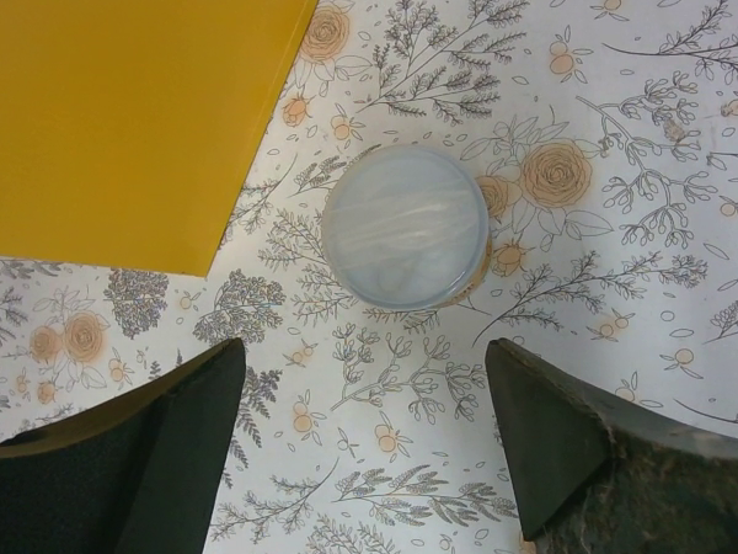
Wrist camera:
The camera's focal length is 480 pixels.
The actual distance between the spot at <463, 60> and the spot at <95, 351> is close to 0.336 m.
The real-world distance between the spot at <477, 21> and the spot at <139, 89> is approximately 0.201 m.
The spot at <139, 89> sits 0.230 m from the camera.
In camera coordinates, the spot at <477, 21> has a depth of 0.297 m.
In camera coordinates, the spot at <463, 60> has a depth of 0.298 m.
